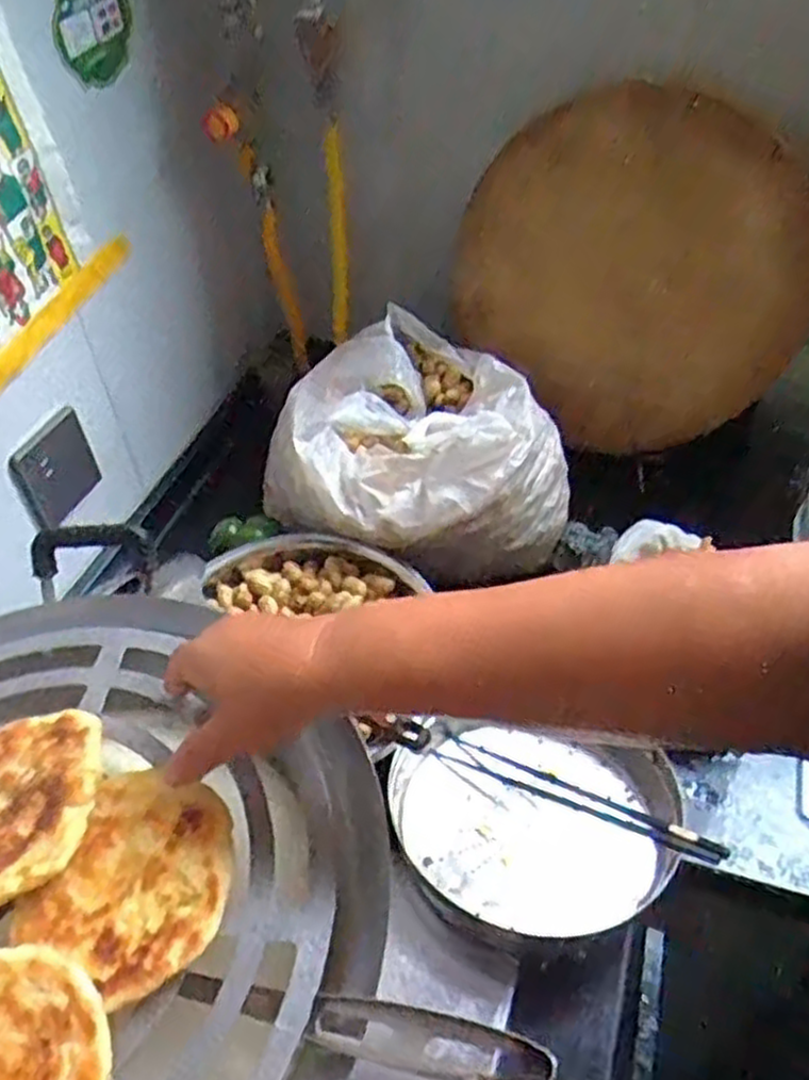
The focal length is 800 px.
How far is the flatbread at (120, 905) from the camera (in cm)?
40.3
